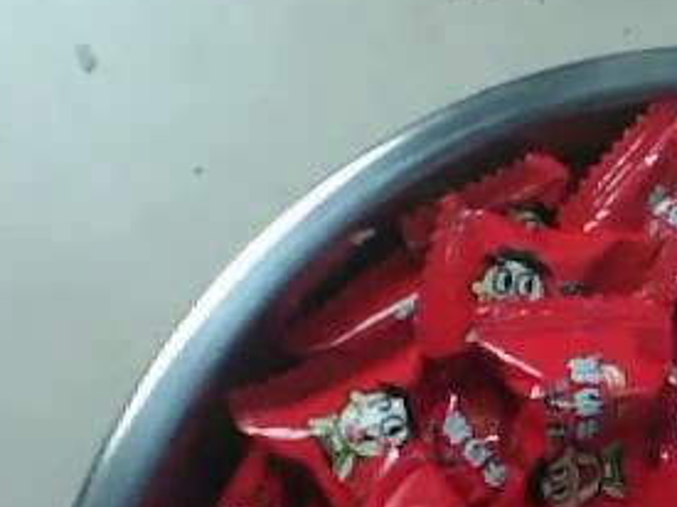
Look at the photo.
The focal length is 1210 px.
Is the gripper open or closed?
Can't tell, no gripper is visible
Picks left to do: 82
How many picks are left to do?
82 picks
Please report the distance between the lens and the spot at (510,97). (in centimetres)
20cm
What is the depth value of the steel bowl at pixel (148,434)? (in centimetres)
18cm
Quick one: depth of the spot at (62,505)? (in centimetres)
21cm
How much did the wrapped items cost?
The photo doesn't show a price, so I can't tell.
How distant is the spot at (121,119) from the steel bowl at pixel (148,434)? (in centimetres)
8cm
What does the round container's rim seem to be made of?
It seems to be made of shiny metal.
